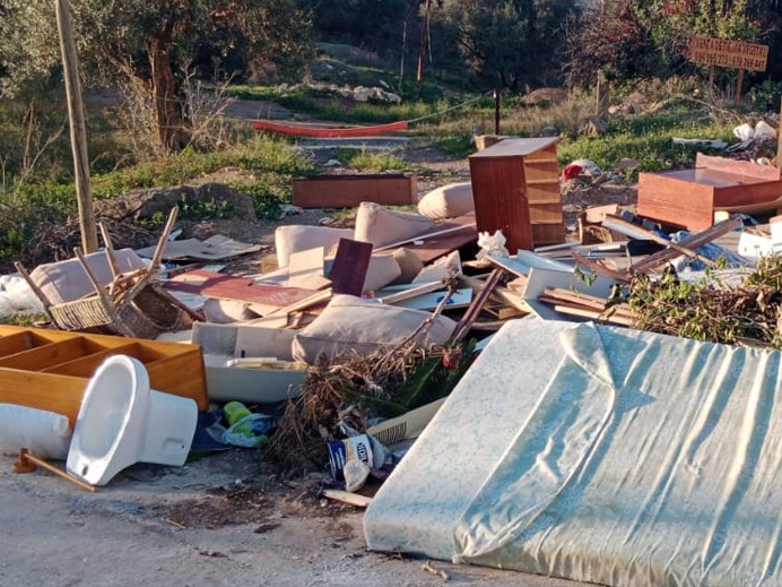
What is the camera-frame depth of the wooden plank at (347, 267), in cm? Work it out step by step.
Edges: (354, 240), (343, 294)
Actual span across the view: about 38.2 cm
Apparent span = sqrt((354 - 343)^2 + (294 - 240)^2) = 55 px
Focal length: about 1070 px
Depth = focal length * actual span / apparent span = 1070 * 38.2 / 55 = 743.2 cm
